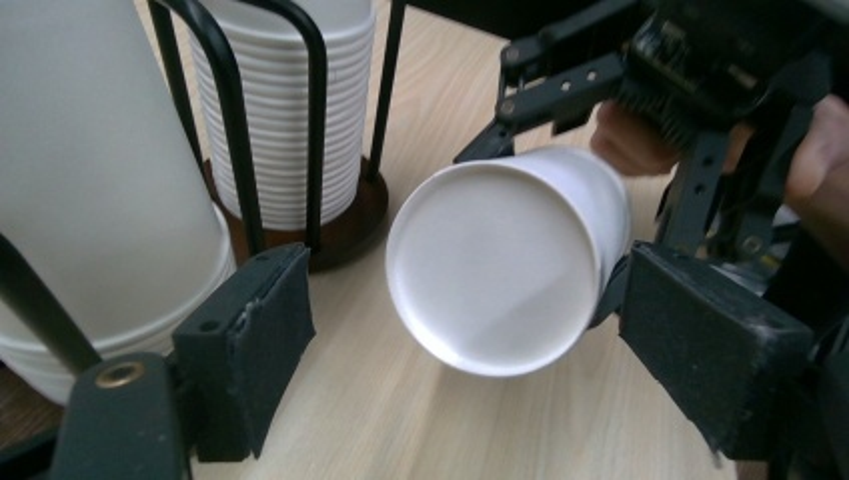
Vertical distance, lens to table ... 18.3 cm
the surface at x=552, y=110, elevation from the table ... 10.6 cm
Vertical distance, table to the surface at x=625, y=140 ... 9.1 cm
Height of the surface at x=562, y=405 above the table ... 0.0 cm
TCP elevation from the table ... 9.7 cm
